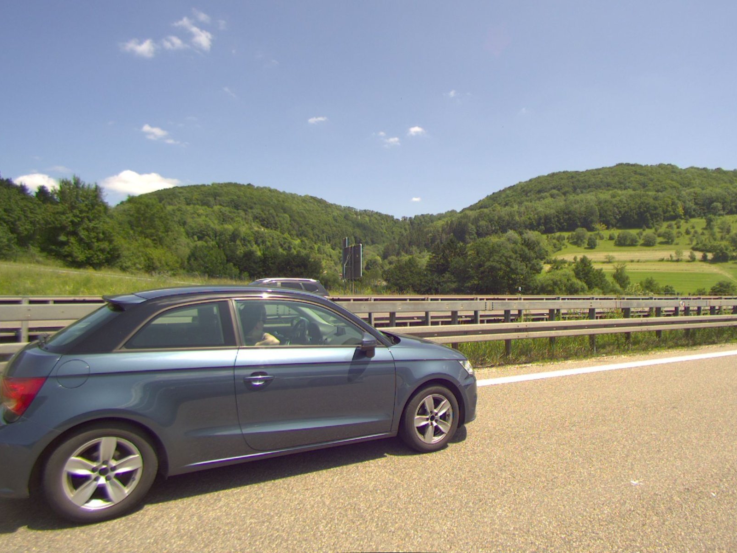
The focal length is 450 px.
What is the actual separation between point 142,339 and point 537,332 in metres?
7.61

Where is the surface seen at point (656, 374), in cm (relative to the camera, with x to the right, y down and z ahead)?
(465, 152, 707)

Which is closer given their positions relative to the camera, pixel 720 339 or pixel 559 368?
pixel 559 368

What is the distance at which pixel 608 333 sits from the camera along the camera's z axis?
35.4 feet

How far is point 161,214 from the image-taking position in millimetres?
65750

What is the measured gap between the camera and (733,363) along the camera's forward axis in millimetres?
8018

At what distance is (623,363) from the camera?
795 centimetres

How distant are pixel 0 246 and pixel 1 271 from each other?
2860 cm

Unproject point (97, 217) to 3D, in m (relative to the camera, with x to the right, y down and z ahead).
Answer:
(-31.62, -6.60, 55.14)

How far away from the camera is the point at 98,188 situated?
5463cm

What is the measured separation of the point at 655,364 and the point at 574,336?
7.50 ft

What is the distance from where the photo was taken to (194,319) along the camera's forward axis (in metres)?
4.23

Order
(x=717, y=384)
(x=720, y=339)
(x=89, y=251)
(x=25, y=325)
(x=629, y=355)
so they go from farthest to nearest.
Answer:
(x=89, y=251), (x=720, y=339), (x=629, y=355), (x=717, y=384), (x=25, y=325)

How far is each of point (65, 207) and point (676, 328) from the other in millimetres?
59306

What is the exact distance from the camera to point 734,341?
1112 centimetres

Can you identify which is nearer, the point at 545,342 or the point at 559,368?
the point at 559,368

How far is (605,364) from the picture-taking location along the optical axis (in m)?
7.79

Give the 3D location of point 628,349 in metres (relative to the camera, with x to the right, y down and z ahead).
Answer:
(6.05, 1.63, 10.21)

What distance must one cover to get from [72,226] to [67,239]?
5.19ft

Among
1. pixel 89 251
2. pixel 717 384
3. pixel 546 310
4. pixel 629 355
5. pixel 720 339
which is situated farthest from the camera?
pixel 89 251

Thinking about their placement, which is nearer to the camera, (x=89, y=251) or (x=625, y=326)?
(x=625, y=326)

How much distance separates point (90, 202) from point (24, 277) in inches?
1367

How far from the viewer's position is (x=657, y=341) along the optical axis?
1114 cm
